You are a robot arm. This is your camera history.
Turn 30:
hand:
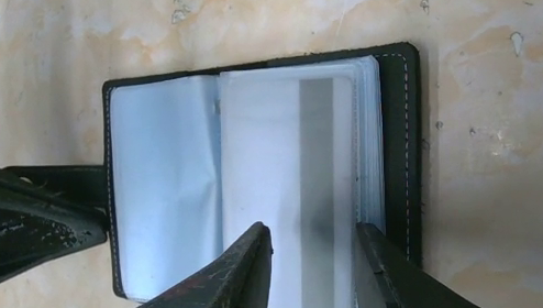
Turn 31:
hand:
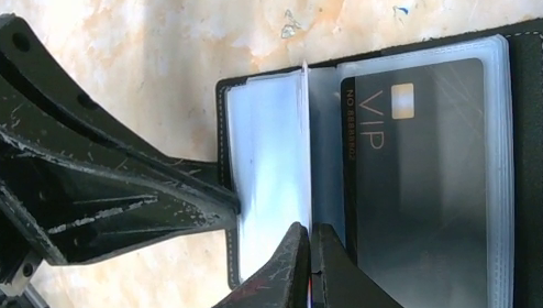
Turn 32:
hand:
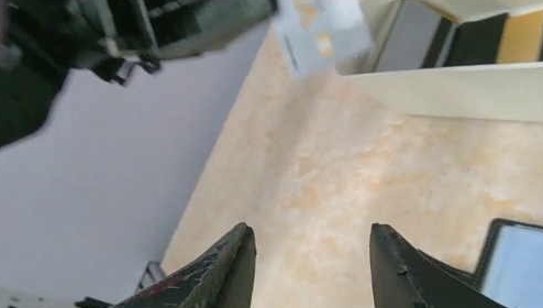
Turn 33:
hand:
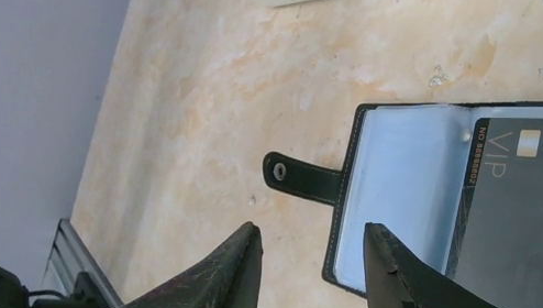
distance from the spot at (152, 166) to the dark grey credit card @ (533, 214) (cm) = 43.9
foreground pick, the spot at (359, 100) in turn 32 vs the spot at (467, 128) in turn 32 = spot at (467, 128) in turn 32
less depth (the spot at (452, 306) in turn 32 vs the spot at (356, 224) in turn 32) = spot at (452, 306) in turn 32
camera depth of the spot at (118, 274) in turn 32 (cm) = 86.9
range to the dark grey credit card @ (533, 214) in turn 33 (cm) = 17.1
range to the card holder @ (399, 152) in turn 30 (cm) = 14.3
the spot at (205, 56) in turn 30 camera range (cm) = 20.1
